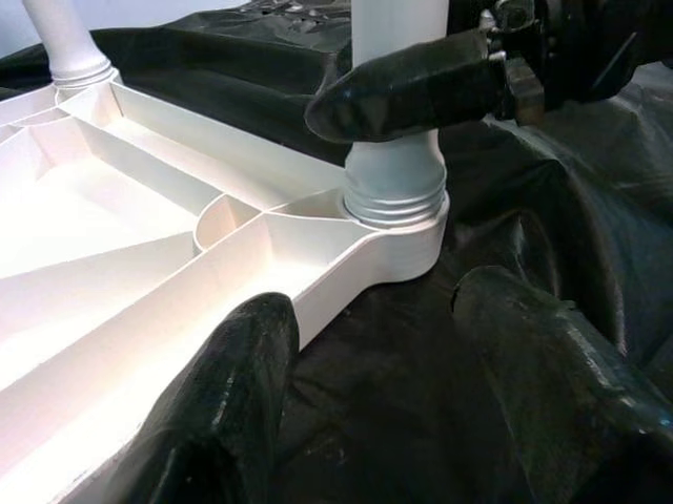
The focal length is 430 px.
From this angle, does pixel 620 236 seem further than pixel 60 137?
No

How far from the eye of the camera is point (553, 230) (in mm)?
227

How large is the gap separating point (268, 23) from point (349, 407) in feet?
1.644

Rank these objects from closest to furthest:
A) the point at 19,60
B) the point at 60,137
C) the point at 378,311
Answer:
the point at 378,311
the point at 60,137
the point at 19,60

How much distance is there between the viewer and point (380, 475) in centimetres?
14.9

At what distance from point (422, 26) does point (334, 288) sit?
10.9cm

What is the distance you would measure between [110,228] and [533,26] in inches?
9.48

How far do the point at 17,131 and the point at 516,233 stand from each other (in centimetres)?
33.6

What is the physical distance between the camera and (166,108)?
319 millimetres

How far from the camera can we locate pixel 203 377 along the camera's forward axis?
0.065m

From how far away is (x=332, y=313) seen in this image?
196 mm

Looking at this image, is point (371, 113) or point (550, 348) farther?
point (371, 113)

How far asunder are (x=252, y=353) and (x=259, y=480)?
20mm

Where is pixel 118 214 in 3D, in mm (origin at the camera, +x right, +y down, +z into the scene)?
(-140, -24, 266)

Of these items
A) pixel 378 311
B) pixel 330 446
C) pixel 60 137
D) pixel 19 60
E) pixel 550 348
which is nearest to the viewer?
pixel 550 348

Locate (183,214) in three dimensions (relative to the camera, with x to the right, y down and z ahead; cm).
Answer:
(-9.6, -2.3, 25.9)

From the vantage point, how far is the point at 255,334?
3.00 inches

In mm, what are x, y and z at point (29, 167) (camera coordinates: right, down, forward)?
(-219, -60, 298)

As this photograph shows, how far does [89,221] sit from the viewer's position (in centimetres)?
26.4

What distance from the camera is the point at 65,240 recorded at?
250mm

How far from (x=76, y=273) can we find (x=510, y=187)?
23.3cm

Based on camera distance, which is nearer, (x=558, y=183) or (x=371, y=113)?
(x=371, y=113)

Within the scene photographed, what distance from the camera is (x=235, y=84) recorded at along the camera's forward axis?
382 mm
